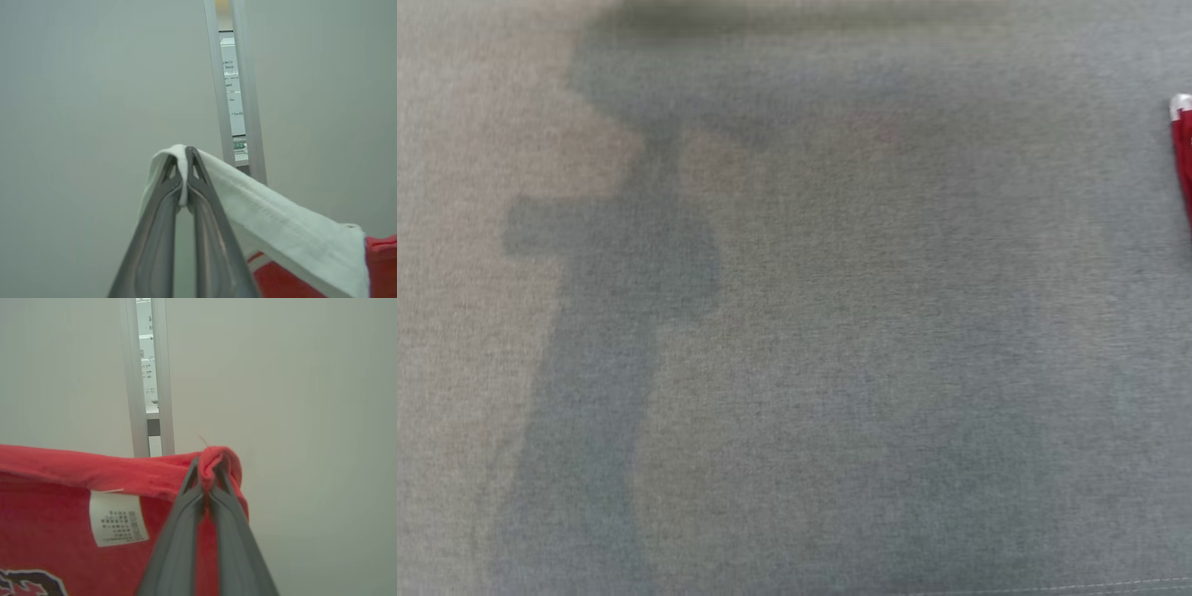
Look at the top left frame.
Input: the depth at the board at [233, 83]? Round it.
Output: 0.52 m
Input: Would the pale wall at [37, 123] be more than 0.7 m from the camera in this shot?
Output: No
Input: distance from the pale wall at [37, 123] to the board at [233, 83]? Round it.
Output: 0.49 m
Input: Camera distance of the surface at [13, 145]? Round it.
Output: 0.41 m
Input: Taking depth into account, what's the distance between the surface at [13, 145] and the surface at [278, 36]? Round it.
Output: 0.72 m
